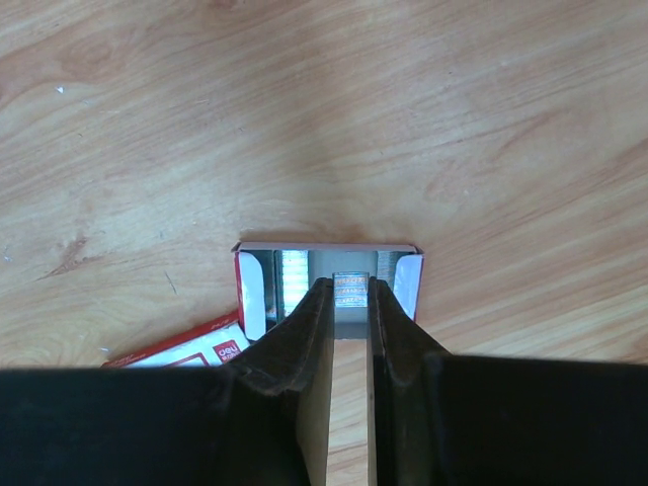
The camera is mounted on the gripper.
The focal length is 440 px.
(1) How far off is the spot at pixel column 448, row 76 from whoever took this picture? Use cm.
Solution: ~14 centimeters
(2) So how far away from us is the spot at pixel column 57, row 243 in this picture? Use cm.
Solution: ~17 centimeters
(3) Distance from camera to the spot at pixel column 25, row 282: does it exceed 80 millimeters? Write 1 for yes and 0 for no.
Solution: 1
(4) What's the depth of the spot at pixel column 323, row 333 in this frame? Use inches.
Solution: ~4 inches
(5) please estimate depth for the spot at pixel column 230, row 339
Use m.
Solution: ~0.18 meters
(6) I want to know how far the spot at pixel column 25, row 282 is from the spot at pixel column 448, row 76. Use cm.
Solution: ~18 centimeters
